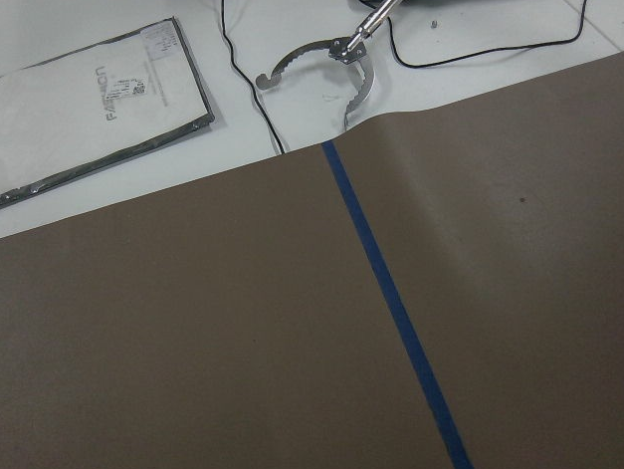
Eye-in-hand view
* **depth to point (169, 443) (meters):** 0.286
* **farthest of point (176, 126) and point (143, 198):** point (176, 126)
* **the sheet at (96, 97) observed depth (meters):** 0.645
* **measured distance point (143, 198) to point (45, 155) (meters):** 0.285
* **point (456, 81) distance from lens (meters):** 0.579
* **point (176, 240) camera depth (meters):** 0.370
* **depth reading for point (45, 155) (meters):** 0.592
